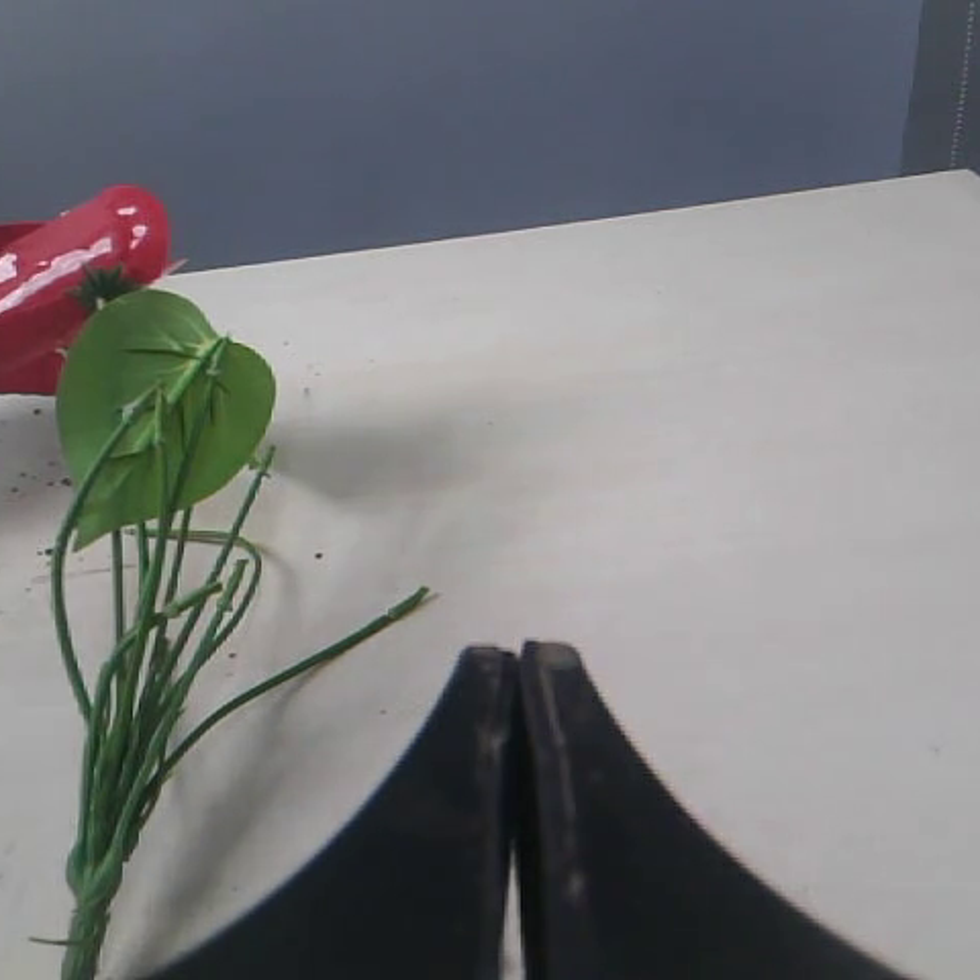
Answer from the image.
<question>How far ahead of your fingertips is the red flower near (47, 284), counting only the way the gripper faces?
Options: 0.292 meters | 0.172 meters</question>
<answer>0.292 meters</answer>
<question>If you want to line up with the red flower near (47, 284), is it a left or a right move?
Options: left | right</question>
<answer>left</answer>
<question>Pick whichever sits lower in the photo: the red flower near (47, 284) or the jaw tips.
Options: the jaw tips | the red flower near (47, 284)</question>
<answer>the jaw tips</answer>
